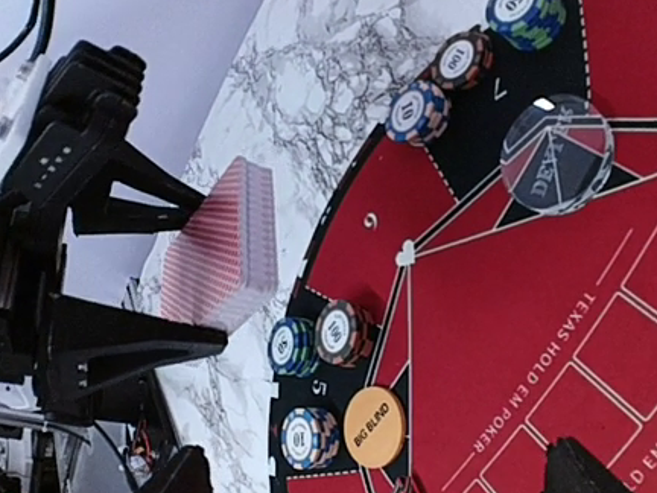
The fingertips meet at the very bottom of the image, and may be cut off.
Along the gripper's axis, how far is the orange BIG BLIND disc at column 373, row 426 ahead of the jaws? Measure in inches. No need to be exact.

5 in

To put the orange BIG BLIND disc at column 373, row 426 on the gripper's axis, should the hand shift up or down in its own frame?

down

